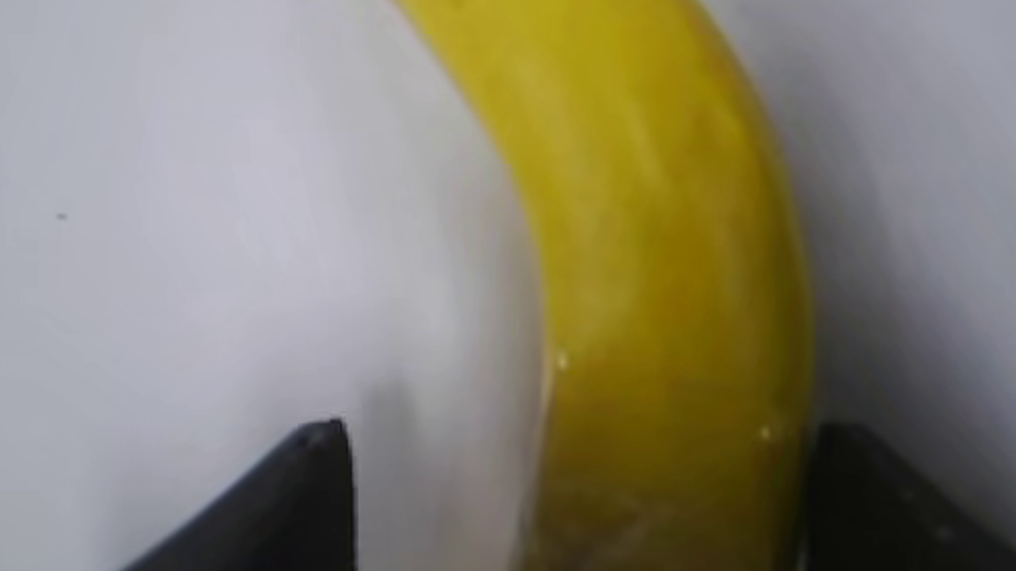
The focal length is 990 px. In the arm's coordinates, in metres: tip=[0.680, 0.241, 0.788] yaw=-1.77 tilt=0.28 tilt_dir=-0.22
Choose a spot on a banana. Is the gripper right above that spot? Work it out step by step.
Banana: pixel (646, 361)
Going straight down, the gripper lands at: (581, 501)
Error right in the picture ≈ 0.006 m
Error up in the picture ≈ 0.020 m
Picture right, in the arm's axes = (cos(yaw), sin(yaw)) = (cos(-1.77), sin(-1.77)) = (-0.198, -0.980)
Picture up, in the arm's axes = (-sin(yaw), cos(yaw)) = (0.980, -0.198)
Move = error right × picture right + error up × picture up = 0.006 × (-0.198, -0.980) + 0.020 × (0.980, -0.198) = (0.018, -0.010) m
Goal = tip + move = (0.680, 0.241) + (0.018, -0.010) = (0.698, 0.231) m
Length of the move = √(0.018² + (-0.010)²) = 0.021 m
Lined up (within 0.02 m)? 0.021 ≥ 0.02, so no
